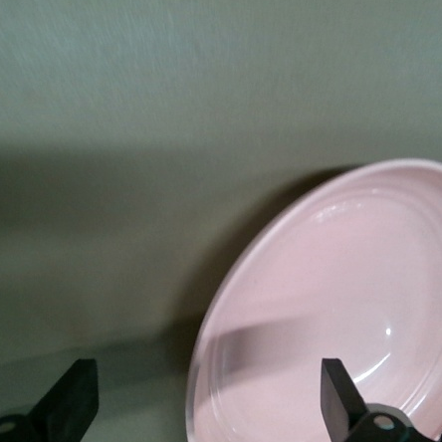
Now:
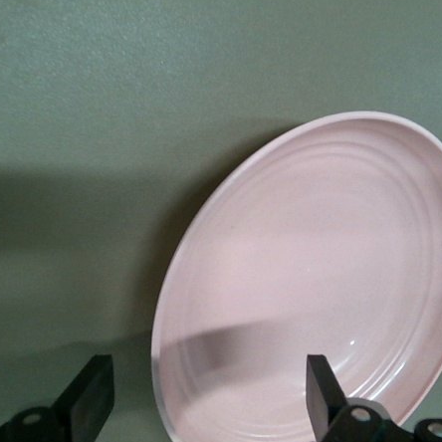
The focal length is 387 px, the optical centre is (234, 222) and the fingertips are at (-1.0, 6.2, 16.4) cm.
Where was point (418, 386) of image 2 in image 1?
out of view
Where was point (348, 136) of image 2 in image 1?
[389, 179]
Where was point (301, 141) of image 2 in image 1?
[342, 187]
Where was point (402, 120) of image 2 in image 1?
out of view
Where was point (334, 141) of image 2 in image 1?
[375, 183]
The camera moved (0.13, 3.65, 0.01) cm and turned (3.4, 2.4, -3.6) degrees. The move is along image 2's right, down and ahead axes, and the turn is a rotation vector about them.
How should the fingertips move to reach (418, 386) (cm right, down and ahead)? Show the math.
Match in image 1: out of view, so can't triangulate
Depth by eye ≈ 23.9 cm
Right of the camera ≈ 11.5 cm
Down from the camera ≈ 10.3 cm
Offset = (right, down, depth) - fingertips = (11.5, 10.3, 23.9) - (-1.0, 6.2, 16.4) = (12.5, 4.1, 7.5) cm
Is that point where the fingertips would close? no
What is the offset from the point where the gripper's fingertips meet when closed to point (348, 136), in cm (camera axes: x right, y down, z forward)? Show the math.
Match in image 1: (389, 179)
Lens distortion: small
Without the rotation = (389, 179) rotated by (-3.4, -2.4, 3.6) degrees = (372, 212)
Shift in y = 212 - 136 = 76 px
Pixels from centre = 212 - 222 = -10 px
Depth = (focal length * move down - pixels from centre * move ahead) / shift = (387 * 3.65 - (-10) * 0.01) / 76 = (1412.55 - (-0.1)) / 76 = 1412.65 / 76 = 18.6 cm
Right of the camera = (x - centre x) * depth / focal length = (348 - 234) * 18.6 / 387 = 5.5 cm
Down from the camera = (y - centre y) * depth / focal length = (136 - 222) * 18.6 / 387 = -4.1 cm
Offset = (right, down, depth) - fingertips = (5.5, -4.1, 18.6) - (-1.0, 6.2, 16.4) = (6.5, -10.3, 2.2) cm
Is that point where the fingertips would close? no
